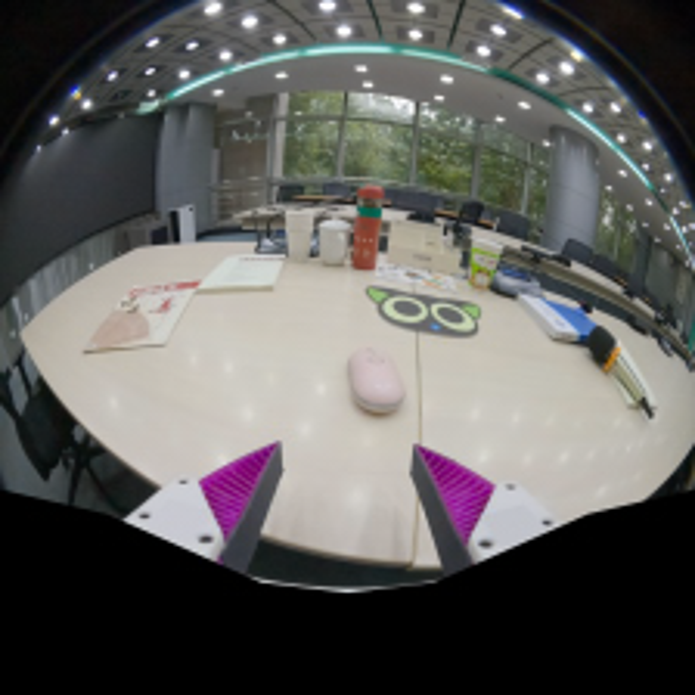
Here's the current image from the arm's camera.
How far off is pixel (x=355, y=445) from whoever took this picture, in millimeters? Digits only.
250
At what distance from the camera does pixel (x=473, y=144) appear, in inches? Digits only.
140
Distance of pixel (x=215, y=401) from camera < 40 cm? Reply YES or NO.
YES
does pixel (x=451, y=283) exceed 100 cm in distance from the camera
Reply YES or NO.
NO
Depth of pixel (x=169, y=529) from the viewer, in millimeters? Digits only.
58
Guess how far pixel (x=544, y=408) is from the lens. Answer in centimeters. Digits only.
30
